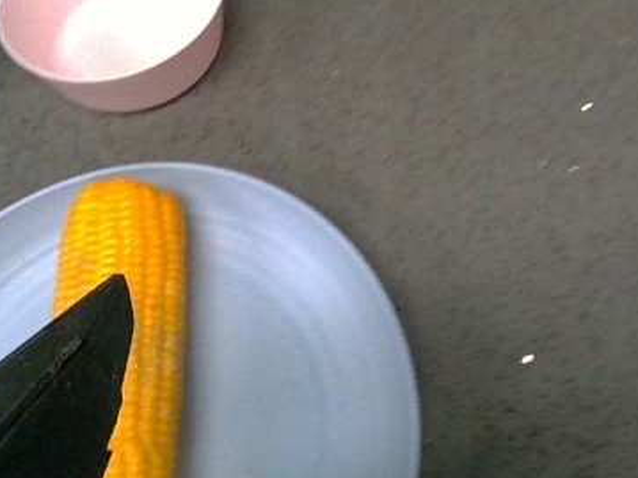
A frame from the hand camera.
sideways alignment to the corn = 10.0 centimeters left
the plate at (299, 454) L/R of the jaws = left
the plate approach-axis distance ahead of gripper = 10.0 centimeters
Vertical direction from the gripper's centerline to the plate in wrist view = down
